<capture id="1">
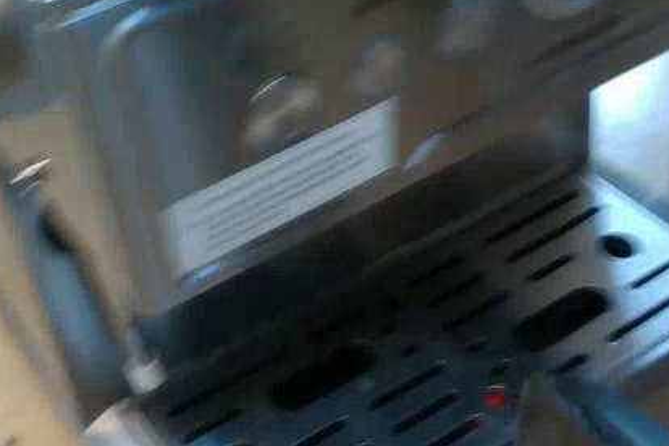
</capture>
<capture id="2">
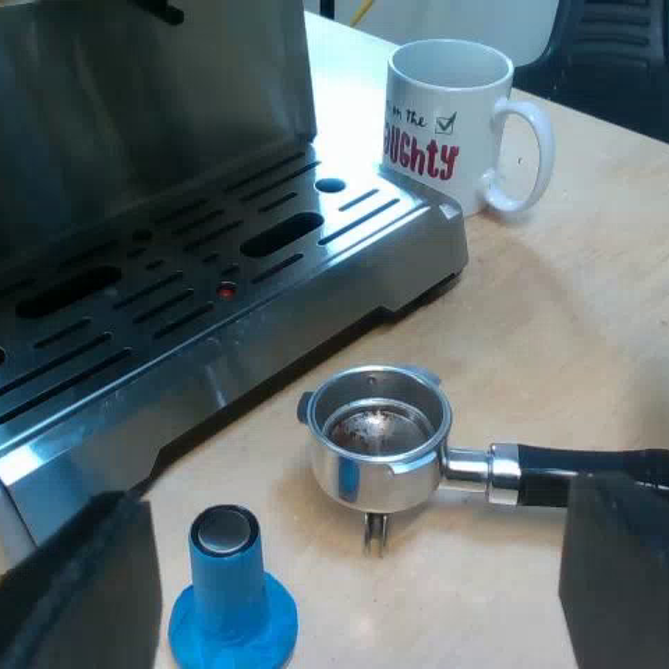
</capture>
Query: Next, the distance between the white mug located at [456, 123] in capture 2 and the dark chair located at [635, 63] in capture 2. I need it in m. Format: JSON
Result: {"estimate_m": 0.722}
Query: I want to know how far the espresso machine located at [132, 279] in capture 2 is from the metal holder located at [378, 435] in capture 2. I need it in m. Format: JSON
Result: {"estimate_m": 0.157}
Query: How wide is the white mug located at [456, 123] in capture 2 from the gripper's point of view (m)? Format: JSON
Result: {"estimate_m": 0.109}
